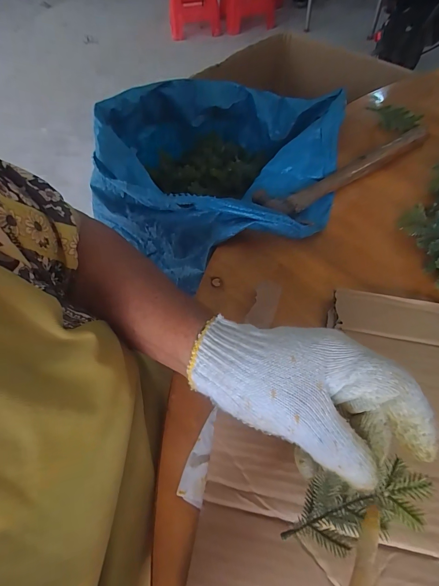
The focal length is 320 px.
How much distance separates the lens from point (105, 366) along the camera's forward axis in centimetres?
21.0

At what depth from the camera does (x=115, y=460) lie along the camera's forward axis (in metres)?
0.22

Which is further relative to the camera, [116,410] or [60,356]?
[116,410]

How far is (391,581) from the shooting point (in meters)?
0.21

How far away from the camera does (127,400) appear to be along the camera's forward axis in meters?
0.23

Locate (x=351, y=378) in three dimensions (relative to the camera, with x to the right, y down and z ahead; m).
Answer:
(0.077, 0.050, 0.186)

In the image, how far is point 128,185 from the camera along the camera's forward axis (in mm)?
406

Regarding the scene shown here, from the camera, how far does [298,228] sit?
0.38 metres

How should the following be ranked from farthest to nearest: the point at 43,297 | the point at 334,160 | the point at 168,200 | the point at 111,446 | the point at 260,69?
the point at 260,69 → the point at 334,160 → the point at 168,200 → the point at 111,446 → the point at 43,297

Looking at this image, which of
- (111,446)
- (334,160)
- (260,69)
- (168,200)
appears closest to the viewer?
(111,446)

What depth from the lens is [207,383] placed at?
0.20 metres

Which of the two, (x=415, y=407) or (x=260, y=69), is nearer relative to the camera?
(x=415, y=407)

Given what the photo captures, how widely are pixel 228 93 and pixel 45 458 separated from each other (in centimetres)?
59.3

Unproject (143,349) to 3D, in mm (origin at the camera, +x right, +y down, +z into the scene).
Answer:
(-63, 47, 263)

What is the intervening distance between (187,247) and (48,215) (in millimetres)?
225

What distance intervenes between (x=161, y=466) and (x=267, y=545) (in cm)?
9.9

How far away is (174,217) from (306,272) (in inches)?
7.76

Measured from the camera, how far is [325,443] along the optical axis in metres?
0.18

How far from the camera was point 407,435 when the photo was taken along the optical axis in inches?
7.22

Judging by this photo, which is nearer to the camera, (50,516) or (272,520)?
(50,516)

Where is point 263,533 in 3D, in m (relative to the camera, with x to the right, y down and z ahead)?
(0.032, 0.177, 0.234)

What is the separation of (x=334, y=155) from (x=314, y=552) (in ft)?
1.47

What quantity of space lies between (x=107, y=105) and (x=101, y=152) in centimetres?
9.0
